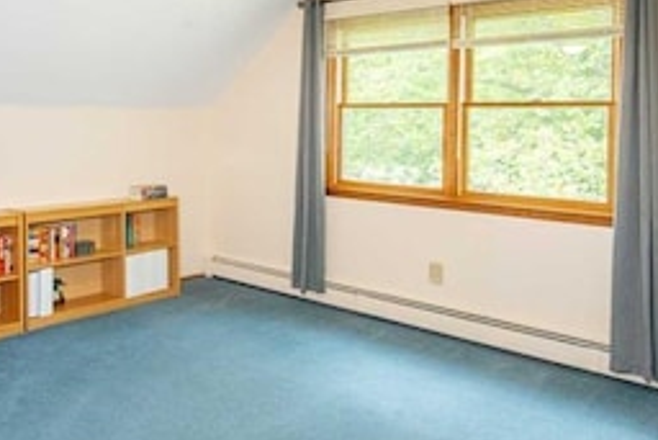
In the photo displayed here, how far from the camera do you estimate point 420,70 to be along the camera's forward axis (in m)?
4.88

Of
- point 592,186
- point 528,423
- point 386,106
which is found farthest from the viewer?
point 386,106

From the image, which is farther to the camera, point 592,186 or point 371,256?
point 371,256

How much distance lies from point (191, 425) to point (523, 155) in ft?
8.26

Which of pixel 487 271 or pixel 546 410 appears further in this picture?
pixel 487 271

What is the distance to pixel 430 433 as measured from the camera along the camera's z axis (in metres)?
3.49

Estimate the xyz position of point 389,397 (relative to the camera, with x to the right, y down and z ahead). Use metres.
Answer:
(0.29, 0.88, 3.87)

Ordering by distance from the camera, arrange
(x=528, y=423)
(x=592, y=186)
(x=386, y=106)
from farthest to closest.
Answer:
1. (x=386, y=106)
2. (x=592, y=186)
3. (x=528, y=423)

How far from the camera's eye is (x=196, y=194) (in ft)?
20.3

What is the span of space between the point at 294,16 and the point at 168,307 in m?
2.42

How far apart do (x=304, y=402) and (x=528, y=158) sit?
2011 millimetres

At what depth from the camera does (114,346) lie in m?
4.50

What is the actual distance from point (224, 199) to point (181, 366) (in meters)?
2.19

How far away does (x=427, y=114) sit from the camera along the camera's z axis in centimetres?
489

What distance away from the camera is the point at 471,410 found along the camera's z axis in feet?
12.3

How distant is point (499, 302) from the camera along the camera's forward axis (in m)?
4.63

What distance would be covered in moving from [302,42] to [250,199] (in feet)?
4.64

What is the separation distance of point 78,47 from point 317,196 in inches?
78.9

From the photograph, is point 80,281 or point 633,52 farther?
point 80,281

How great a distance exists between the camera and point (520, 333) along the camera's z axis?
4.54 meters

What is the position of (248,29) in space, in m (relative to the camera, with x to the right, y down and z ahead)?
(-0.64, -1.48, 5.32)

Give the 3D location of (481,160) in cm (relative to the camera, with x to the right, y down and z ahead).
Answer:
(98, -41, 469)

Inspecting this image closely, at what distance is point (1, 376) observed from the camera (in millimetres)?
3975
